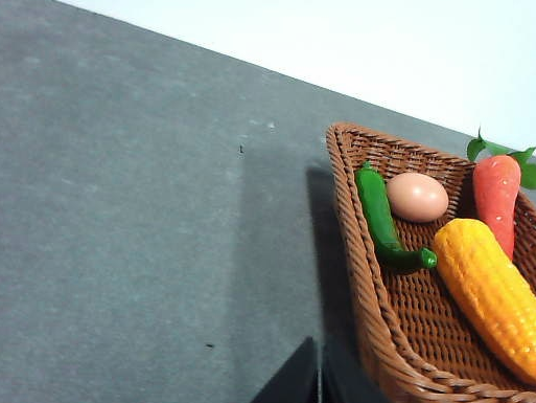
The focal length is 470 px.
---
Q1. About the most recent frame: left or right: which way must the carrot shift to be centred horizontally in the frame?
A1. left

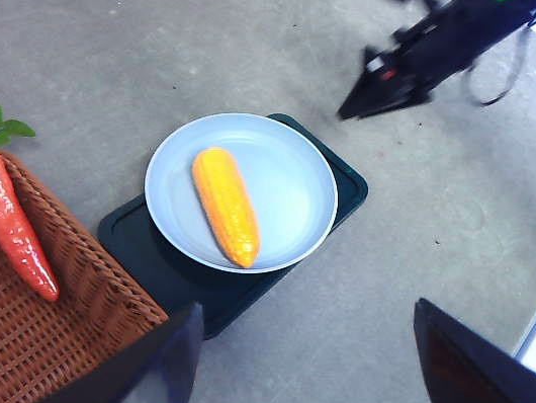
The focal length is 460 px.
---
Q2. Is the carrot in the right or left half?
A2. left

